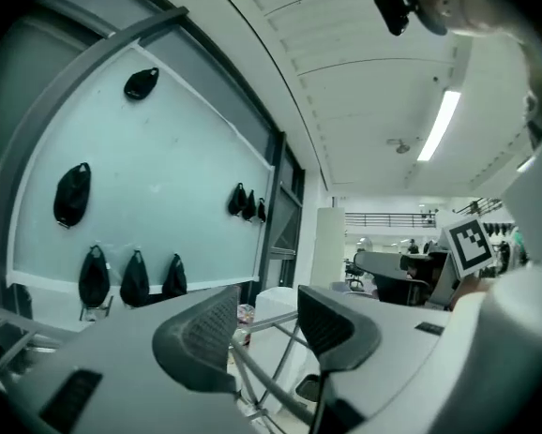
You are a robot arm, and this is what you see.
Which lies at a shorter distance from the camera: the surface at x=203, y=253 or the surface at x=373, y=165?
the surface at x=203, y=253
